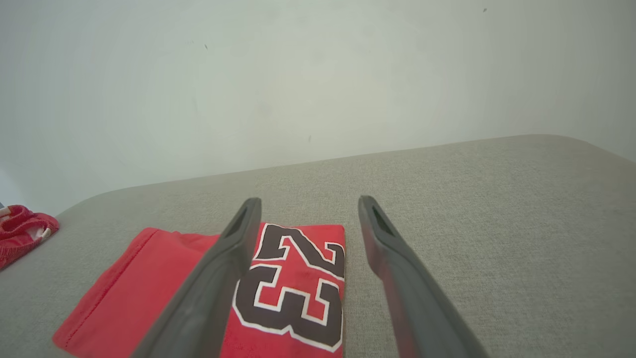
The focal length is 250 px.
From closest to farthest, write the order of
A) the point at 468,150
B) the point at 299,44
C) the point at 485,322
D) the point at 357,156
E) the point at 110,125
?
the point at 485,322 → the point at 468,150 → the point at 357,156 → the point at 299,44 → the point at 110,125

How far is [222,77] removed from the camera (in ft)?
1.83

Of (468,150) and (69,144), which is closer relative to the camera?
(468,150)

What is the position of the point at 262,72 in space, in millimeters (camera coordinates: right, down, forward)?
(-131, -282, 545)

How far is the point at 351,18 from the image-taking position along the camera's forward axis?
18.70 inches

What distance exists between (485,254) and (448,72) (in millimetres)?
446

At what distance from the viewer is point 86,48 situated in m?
0.56

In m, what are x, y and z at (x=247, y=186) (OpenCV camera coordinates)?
(-0.120, -0.020, 0.402)

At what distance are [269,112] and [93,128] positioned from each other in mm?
535

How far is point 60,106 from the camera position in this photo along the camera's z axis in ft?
2.12

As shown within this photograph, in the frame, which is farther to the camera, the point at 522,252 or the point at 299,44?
the point at 299,44

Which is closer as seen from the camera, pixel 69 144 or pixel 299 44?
pixel 299 44

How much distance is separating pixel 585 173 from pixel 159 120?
839 mm

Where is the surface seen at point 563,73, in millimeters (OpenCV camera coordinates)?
(494, -253, 471)

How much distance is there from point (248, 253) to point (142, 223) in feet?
1.17

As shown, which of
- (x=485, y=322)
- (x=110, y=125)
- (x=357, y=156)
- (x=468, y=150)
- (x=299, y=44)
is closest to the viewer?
(x=485, y=322)

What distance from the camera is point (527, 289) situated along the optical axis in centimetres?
17.3

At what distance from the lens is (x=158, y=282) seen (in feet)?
0.65

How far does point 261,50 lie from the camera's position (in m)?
0.52

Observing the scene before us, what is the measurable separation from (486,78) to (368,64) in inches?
9.67

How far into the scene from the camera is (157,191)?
1.546 feet

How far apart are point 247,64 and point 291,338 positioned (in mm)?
567

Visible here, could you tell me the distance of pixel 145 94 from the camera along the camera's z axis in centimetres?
60.1
